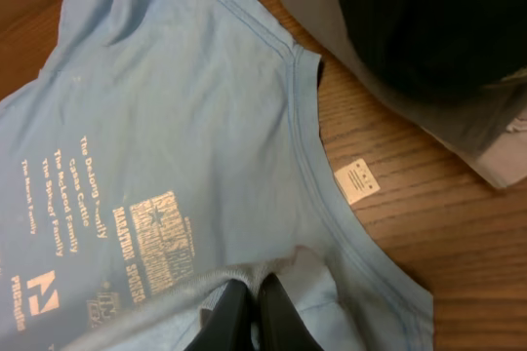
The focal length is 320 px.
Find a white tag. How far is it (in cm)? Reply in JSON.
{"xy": [359, 180], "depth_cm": 22.4}
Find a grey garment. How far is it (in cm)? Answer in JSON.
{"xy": [520, 146], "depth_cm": 16.7}
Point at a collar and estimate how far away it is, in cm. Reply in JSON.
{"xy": [310, 146], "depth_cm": 23.9}
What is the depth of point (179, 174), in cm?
28.0
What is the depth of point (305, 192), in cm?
23.5
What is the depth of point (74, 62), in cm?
35.3
